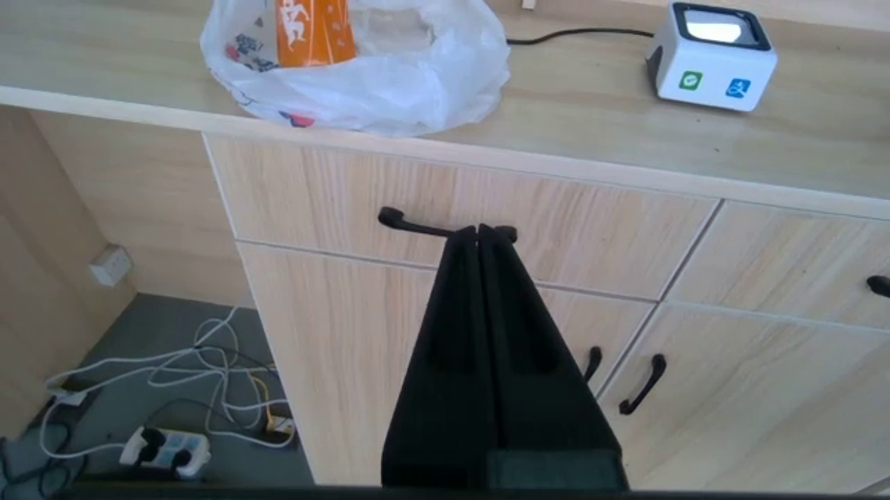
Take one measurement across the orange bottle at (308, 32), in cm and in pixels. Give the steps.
Real span ≈ 5.9 cm
Opposite edges: (277, 34), (350, 31)
Span in the image = sqrt((350 - 277)^2 + (34 - 31)^2) = 73 px
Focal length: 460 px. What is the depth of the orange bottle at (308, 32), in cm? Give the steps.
Distance from the camera = focal length * real span / span in the image = 460 * 5.9 / 73 = 37.2 cm
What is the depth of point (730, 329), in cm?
47.1
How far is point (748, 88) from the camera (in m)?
0.42
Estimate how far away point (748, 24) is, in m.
0.45
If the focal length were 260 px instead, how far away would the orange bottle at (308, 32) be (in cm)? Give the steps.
Distance from the camera = focal length * real span / span in the image = 260 * 5.9 / 73 = 21.0 cm
